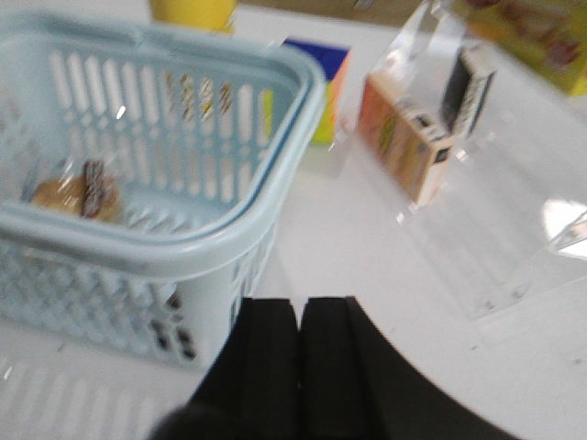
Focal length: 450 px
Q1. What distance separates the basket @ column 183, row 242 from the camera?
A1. roughly 22.8 cm

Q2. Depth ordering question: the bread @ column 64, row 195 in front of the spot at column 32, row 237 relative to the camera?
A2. no

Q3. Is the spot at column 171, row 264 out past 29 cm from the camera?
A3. no

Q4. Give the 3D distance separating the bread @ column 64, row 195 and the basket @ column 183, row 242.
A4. roughly 26.7 cm

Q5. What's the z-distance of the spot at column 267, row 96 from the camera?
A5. roughly 40.6 cm

